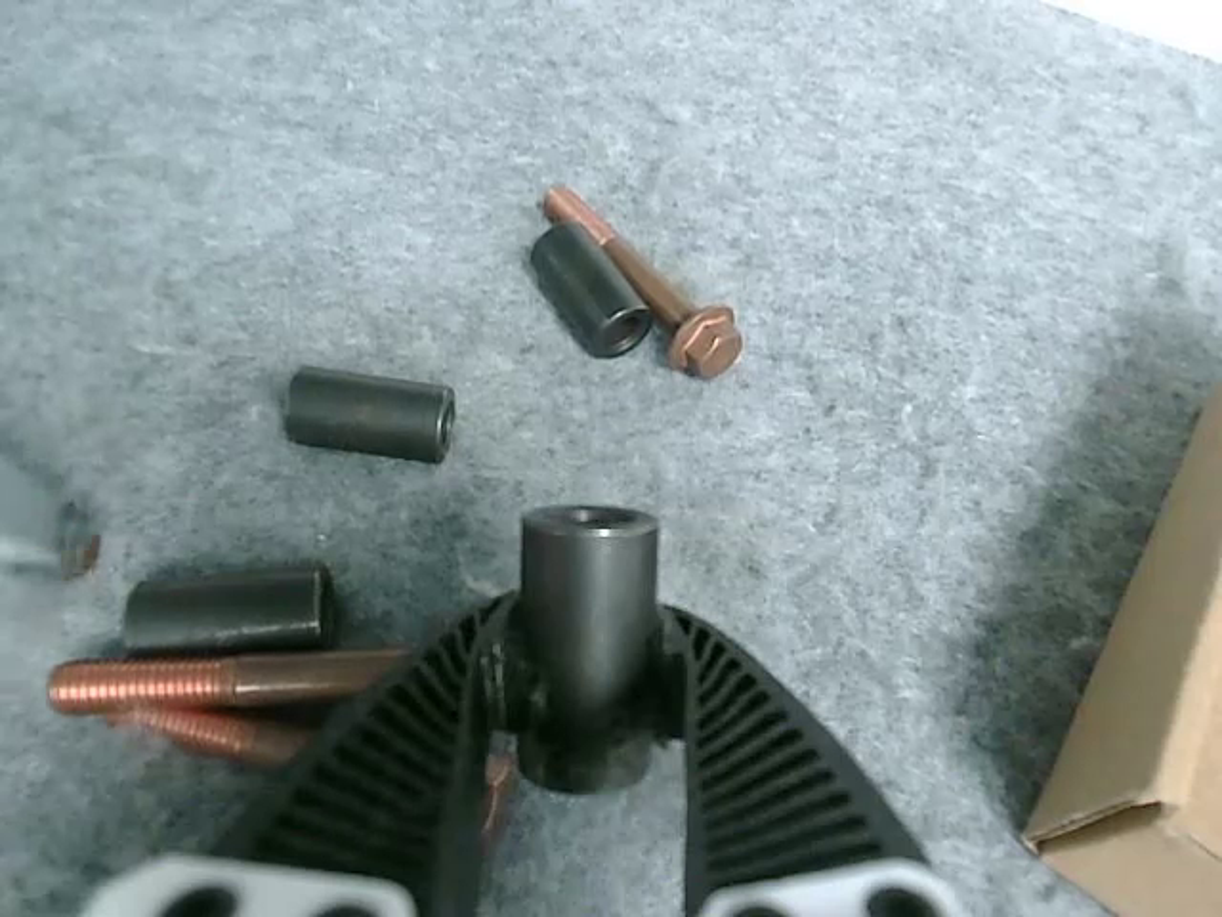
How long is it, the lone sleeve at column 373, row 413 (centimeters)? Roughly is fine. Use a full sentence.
End to end, the lone sleeve at column 373, row 413 spans about 3 cm.
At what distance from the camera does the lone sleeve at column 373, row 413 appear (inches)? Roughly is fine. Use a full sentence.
The lone sleeve at column 373, row 413 is at a depth of 7 in.
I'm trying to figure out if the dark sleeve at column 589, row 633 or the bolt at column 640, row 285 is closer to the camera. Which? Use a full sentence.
Comparing the dark sleeve at column 589, row 633 with the bolt at column 640, row 285, the nearer to the camera is the dark sleeve.
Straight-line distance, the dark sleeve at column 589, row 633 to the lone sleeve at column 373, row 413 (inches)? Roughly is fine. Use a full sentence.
The distance of the dark sleeve at column 589, row 633 from the lone sleeve at column 373, row 413 is about 4 in.
